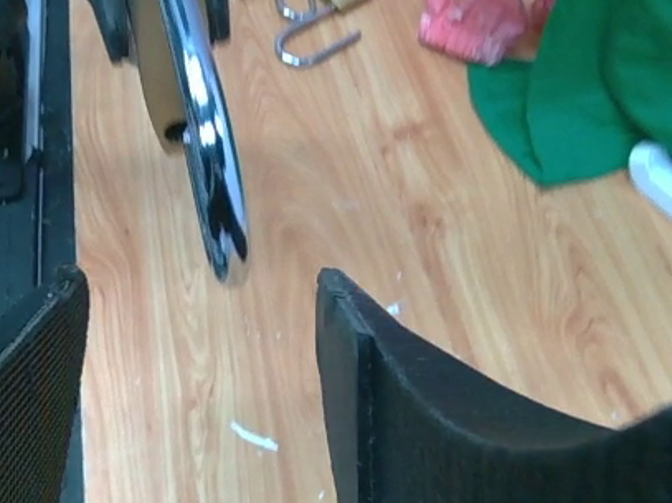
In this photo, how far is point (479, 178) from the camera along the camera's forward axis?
59.7 cm

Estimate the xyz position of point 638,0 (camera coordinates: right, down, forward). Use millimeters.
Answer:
(215, -181, 530)

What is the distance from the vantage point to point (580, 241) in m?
0.579

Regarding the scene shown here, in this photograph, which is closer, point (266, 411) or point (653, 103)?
point (266, 411)

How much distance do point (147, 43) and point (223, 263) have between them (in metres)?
0.067

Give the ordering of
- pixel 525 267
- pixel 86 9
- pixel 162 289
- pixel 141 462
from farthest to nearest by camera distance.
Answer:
pixel 86 9, pixel 525 267, pixel 162 289, pixel 141 462

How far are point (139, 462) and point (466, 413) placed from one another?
1.359 feet

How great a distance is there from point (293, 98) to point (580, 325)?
0.289m

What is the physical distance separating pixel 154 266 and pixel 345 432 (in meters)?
0.433

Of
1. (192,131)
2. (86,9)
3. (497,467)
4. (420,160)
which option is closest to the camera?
(497,467)

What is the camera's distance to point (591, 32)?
0.566 m

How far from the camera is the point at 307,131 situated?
1.963 feet

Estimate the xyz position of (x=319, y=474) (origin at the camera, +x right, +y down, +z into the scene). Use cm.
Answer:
(-1.2, 14.0, 46.5)

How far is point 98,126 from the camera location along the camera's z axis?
573 millimetres

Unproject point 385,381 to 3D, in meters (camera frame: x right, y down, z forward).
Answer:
(0.006, 0.016, 0.091)

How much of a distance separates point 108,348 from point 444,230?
0.883 ft

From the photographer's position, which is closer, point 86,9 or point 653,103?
point 653,103

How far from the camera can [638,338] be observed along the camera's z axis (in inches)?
21.42

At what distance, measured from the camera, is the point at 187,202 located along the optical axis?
0.549m

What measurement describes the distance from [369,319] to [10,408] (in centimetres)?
5.4

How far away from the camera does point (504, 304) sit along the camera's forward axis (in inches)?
21.38

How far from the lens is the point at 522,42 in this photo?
666mm

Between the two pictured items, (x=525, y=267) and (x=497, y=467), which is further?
(x=525, y=267)
